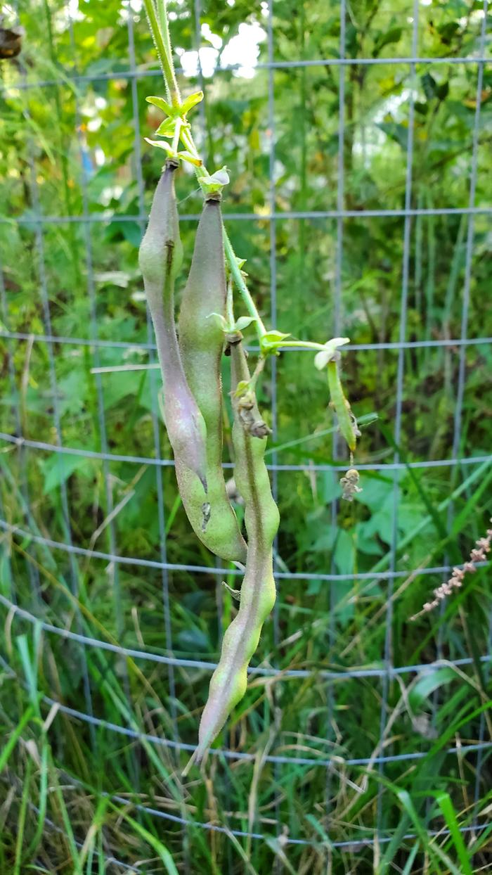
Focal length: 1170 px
> In the real world, how long is the purple-tinged bean pod @ (254, 573)? Use inches.
approx. 5.5 inches
> How far into the scene is the purple-tinged bean pod @ (254, 573), counting from the camera? Use inches.
approx. 14.9 inches
